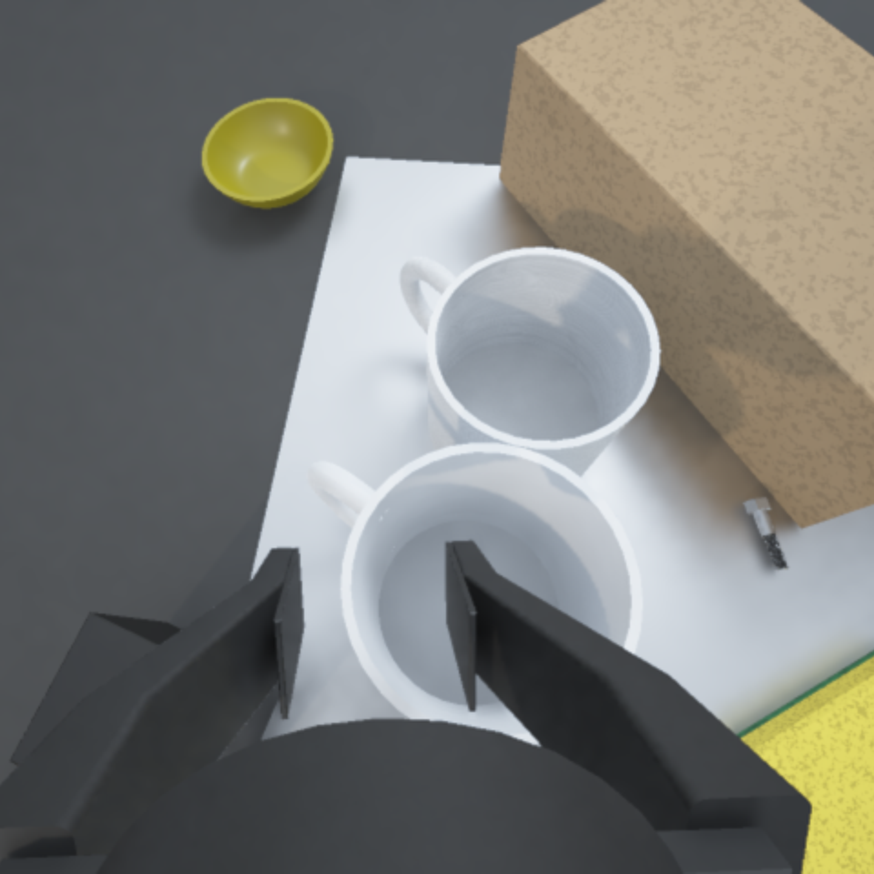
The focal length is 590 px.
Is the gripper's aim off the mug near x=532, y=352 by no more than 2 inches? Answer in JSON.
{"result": false}
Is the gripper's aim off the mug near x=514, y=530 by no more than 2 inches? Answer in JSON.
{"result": false}
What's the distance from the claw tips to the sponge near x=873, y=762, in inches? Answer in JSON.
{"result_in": 8.5}
